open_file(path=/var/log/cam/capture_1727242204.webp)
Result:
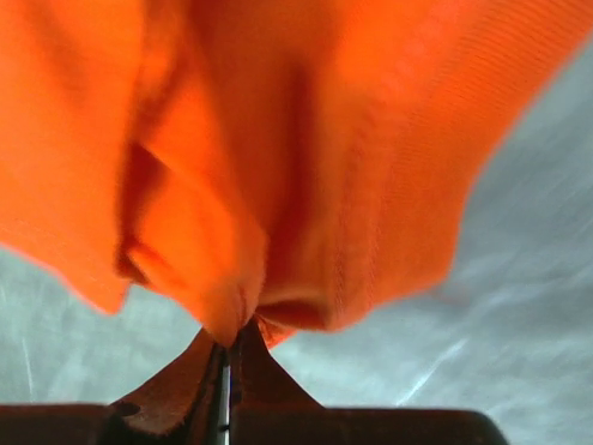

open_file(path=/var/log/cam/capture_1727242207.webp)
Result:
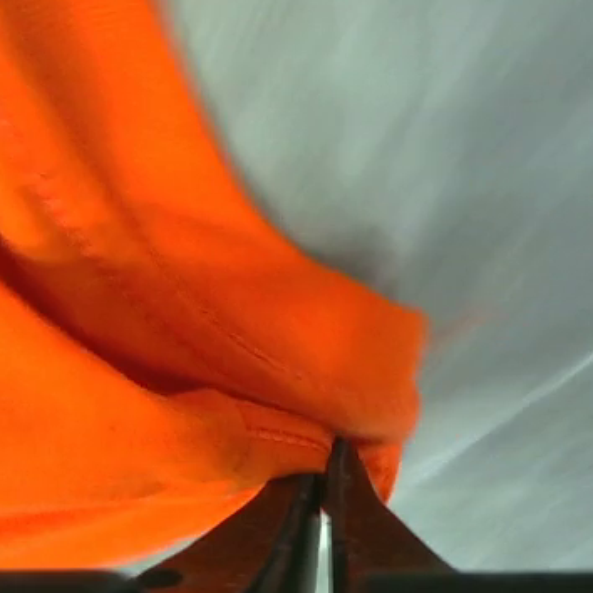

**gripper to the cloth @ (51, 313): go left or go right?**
left

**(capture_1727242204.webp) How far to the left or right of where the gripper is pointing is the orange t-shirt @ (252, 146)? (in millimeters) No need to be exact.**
6 millimeters to the right

